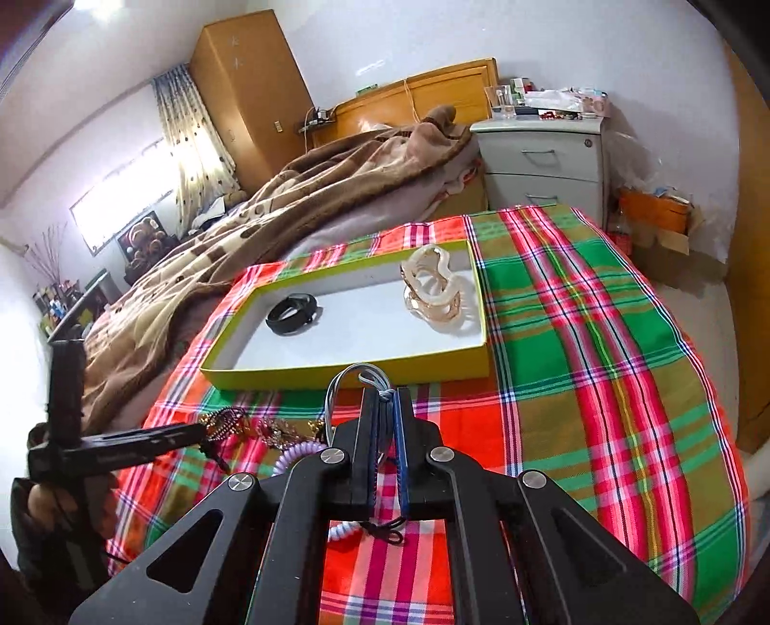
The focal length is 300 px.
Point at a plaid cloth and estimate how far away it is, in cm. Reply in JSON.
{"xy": [597, 393], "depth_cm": 15.5}
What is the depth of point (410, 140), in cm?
82.8
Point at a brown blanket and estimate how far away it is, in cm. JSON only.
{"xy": [129, 343], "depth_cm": 62.7}
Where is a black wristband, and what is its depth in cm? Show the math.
Position in the image: (303, 305)
Edge pixels: (270, 328), (315, 298)
Size in the image = √((315 - 270)² + (328 - 298)²) = 54 px
Physical size ≈ 6.1 cm
Depth = focal length × physical size / size in the image = 300 × 6.1 / 54 = 33.9 cm
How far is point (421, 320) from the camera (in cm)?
26.5
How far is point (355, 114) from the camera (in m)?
1.469
